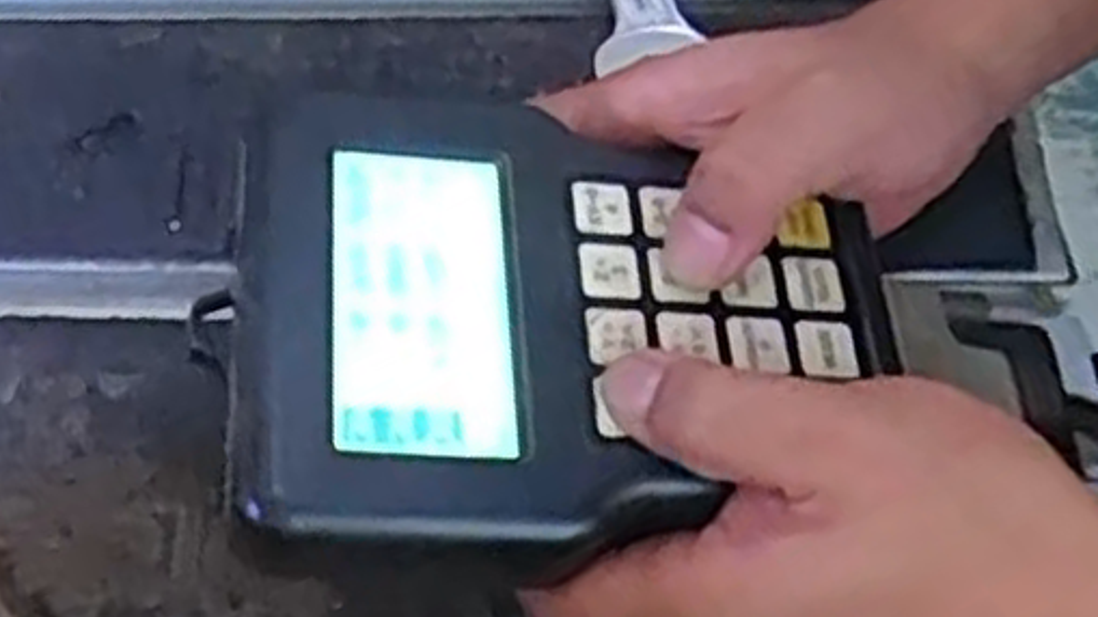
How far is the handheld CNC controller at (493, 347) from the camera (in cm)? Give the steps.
Endpoints: (230, 338), (894, 338)
Actual span: about 14.4 cm
Span in pixels = 894 - 230 = 664 px
Focal length: about 1420 px
Distance = focal length * actual span / span in pixels = 1420 * 14.4 / 664 = 30.8 cm
